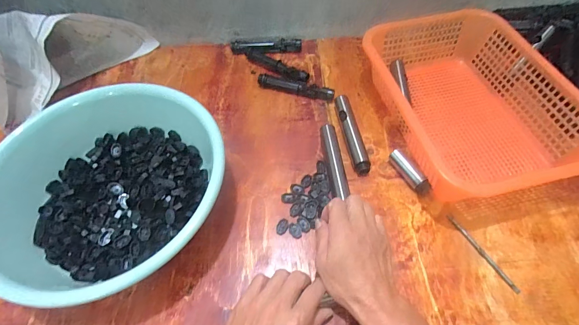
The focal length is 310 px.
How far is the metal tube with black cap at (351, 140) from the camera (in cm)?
51.0
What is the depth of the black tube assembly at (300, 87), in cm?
56.7
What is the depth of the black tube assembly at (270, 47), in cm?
62.8
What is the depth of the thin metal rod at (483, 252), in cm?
40.3
